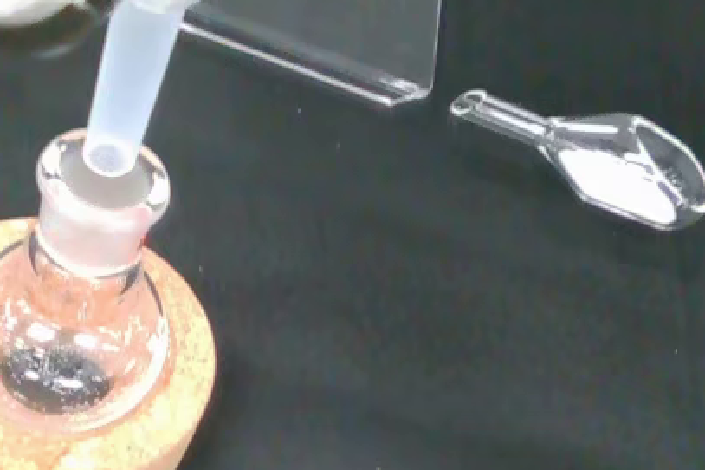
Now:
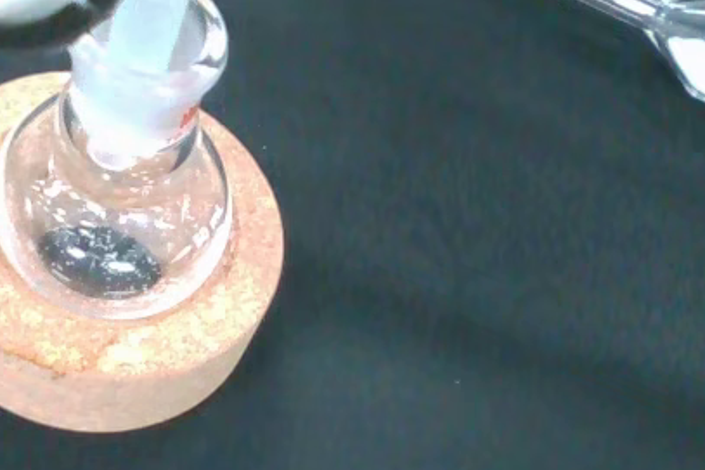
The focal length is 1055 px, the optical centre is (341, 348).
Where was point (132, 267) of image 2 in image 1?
[82, 385]
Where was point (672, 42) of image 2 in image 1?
[563, 155]
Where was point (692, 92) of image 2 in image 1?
[582, 197]
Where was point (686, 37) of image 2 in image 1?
[575, 150]
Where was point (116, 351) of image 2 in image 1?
[69, 461]
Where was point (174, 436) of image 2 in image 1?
out of view
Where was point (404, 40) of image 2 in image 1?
[323, 165]
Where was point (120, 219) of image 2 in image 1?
[69, 347]
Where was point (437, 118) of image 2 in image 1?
[354, 233]
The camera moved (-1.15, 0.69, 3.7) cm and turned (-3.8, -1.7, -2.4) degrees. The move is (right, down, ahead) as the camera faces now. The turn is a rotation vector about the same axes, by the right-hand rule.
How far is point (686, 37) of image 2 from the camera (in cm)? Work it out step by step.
In image 1: (575, 150)
Lens distortion: small
Without the rotation = (575, 150) rotated by (3.8, 1.7, 2.4) degrees = (622, 86)
Parallax in x = 622 - 686 = -64 px
Pixels from centre = 622 - 341 = 281 px
Depth = (focal length * move right - pixels from centre * move ahead) / parallax = (1055 * (-1.15) - 281 * 3.7) / (-64) = (-1213.25 - 1039.7) / (-64) = -2252.95 / (-64) = 35.2 cm
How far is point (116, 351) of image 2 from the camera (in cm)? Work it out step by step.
In image 1: (69, 461)
Lens distortion: small
Without the rotation = (69, 461) rotated by (3.8, 1.7, 2.4) degrees = (100, 379)
Parallax in y = 379 - 351 = 28 px
Pixels from centre = 379 - 348 = 31 px
Depth = (focal length * move down - pixels from centre * move ahead) / parallax = (1055 * 0.69 - 31 * 3.7) / 28 = (727.95 - 114.7) / 28 = 613.25 / 28 = 21.9 cm
